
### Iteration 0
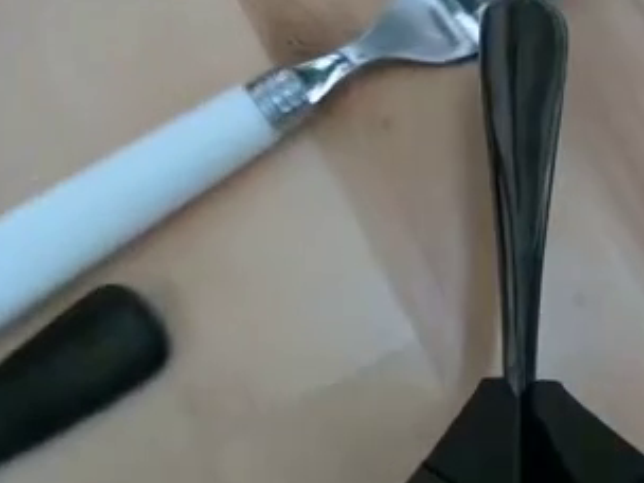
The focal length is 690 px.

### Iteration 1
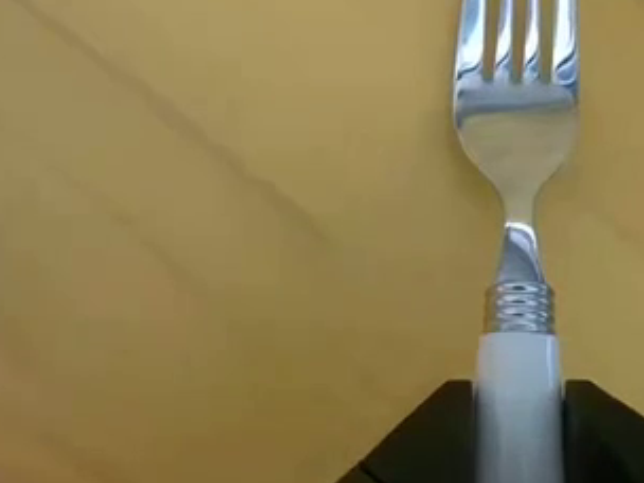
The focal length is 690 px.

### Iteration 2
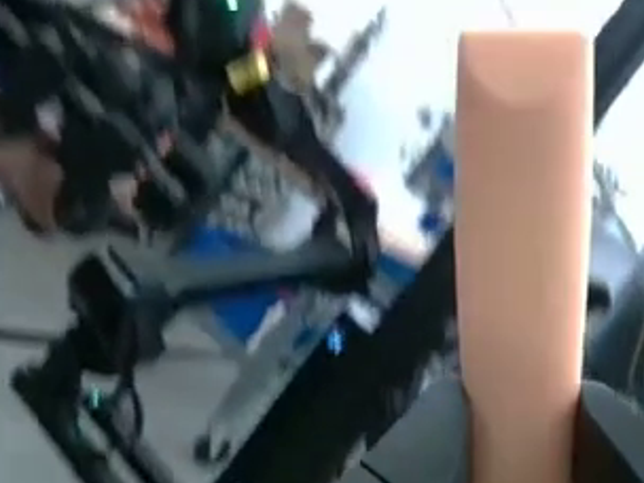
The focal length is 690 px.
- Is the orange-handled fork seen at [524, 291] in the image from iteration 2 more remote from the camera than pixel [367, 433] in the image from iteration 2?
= no

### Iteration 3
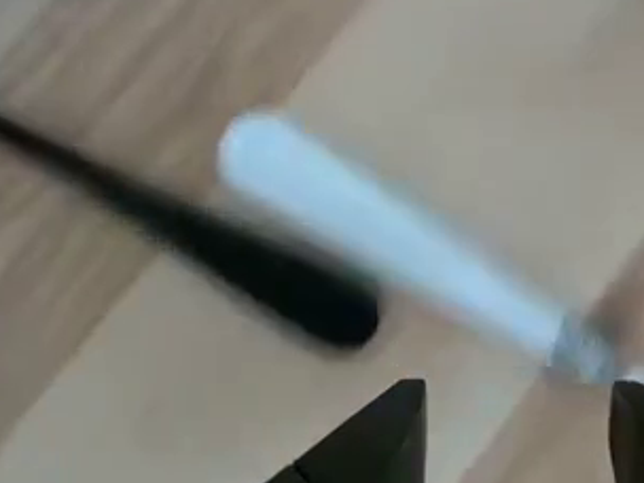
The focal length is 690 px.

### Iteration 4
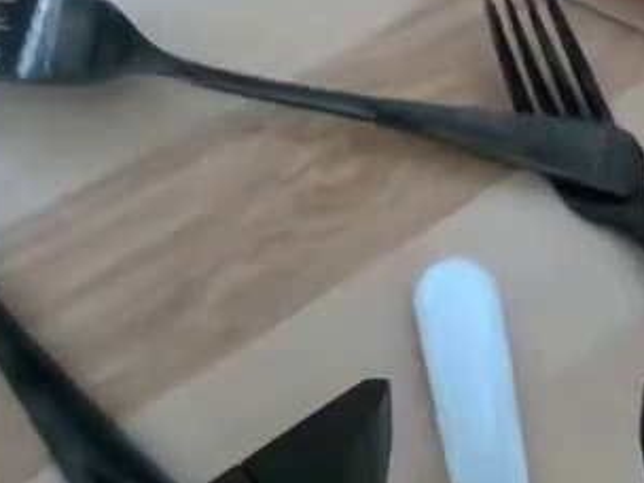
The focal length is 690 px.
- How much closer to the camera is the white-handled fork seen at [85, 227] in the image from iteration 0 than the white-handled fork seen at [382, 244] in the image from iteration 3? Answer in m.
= 0.020
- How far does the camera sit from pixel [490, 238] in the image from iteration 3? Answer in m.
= 0.154
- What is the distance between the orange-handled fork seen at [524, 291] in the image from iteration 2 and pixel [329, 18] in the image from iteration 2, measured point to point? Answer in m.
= 3.660
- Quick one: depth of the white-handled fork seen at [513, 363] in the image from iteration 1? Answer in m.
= 0.099
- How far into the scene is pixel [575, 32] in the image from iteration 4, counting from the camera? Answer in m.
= 0.168
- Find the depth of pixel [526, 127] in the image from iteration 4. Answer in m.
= 0.155
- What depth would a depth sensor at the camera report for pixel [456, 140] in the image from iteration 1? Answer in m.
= 0.130
